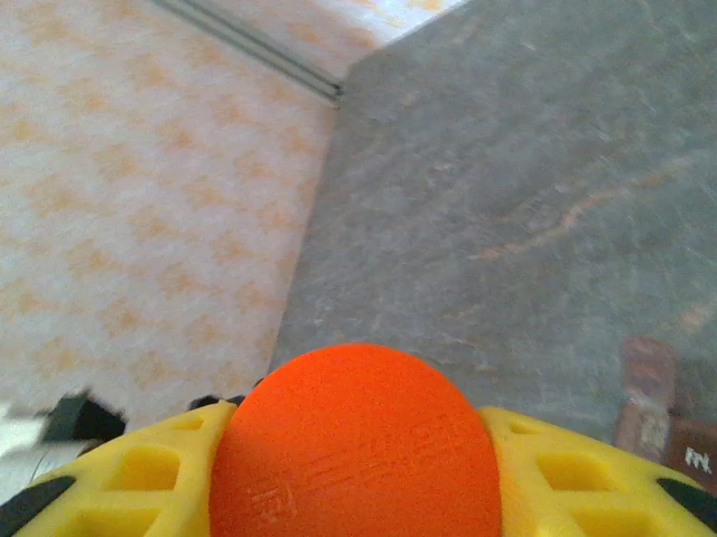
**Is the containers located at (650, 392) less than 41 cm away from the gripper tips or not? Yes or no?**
Yes

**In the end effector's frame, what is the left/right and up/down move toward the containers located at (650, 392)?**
Right: 16.4 cm / down: 10.1 cm

